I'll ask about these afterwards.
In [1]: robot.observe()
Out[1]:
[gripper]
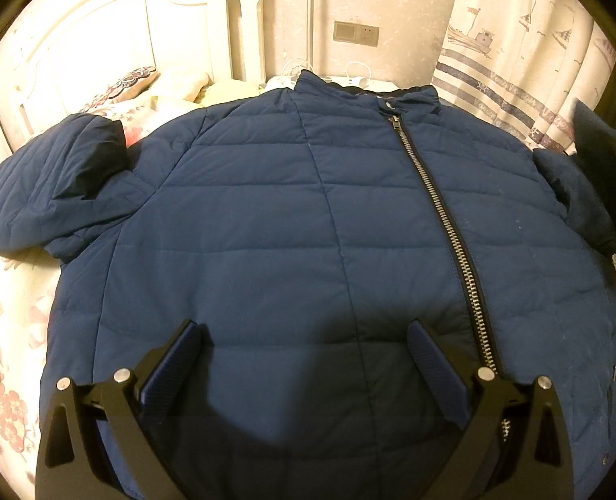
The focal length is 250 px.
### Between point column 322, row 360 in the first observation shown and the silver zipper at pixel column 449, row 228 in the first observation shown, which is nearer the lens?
point column 322, row 360 in the first observation shown

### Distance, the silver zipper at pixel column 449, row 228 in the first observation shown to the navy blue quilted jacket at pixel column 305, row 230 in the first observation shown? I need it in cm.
approximately 9.1 centimeters

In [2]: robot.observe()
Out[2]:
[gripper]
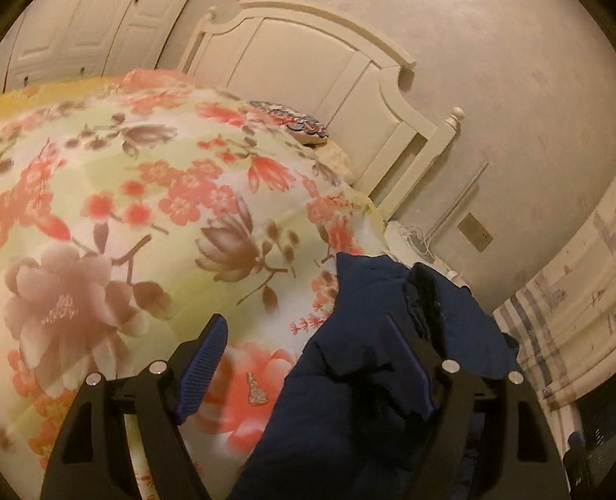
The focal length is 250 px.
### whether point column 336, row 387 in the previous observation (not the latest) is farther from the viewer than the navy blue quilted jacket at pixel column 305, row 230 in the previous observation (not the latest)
no

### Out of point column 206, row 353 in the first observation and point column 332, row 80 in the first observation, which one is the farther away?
point column 332, row 80 in the first observation

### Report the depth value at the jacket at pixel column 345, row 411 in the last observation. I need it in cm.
approximately 12.8 centimeters

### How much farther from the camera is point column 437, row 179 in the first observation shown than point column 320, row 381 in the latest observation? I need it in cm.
2.2 centimeters

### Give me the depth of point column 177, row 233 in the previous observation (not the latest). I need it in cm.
approximately 12.8 centimeters

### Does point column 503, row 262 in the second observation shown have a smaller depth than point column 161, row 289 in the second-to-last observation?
no

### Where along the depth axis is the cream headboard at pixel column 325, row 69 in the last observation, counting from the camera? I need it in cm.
approximately 86.7 centimeters

